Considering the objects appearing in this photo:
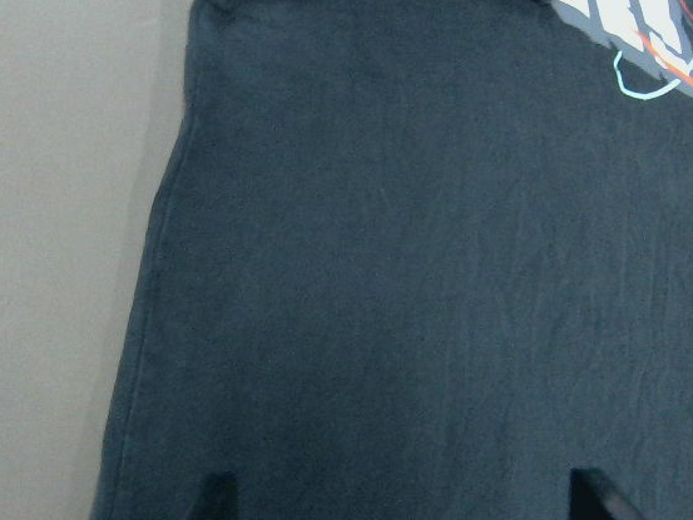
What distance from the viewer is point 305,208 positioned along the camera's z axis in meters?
0.27

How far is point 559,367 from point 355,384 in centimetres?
12.0

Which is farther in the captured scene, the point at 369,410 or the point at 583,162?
the point at 583,162

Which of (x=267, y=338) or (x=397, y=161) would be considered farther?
(x=397, y=161)

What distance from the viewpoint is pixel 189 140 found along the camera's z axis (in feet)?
0.86

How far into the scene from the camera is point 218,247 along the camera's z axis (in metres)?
0.25

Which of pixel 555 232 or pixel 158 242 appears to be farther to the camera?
pixel 555 232

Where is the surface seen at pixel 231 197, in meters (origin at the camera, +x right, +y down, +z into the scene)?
(-0.051, -0.028, 0.260)

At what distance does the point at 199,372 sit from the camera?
0.759ft

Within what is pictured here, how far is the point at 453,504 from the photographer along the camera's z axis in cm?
26.0

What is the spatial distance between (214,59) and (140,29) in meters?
0.04

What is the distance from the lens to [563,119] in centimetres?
36.2

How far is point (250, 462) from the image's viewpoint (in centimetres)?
23.0

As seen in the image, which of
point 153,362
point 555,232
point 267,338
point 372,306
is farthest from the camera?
point 555,232

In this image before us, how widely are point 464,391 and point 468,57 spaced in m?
0.19

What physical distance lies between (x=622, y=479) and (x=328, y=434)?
0.574ft

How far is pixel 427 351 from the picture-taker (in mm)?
277

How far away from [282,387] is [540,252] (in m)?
0.17

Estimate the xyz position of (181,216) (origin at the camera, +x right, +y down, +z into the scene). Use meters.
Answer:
(-0.070, -0.019, 0.249)

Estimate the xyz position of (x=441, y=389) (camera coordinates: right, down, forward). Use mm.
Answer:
(45, 61, 275)

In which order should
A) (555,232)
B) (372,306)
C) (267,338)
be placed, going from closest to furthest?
(267,338) → (372,306) → (555,232)

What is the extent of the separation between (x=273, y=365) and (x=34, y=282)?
0.10 metres

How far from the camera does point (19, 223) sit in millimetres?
225
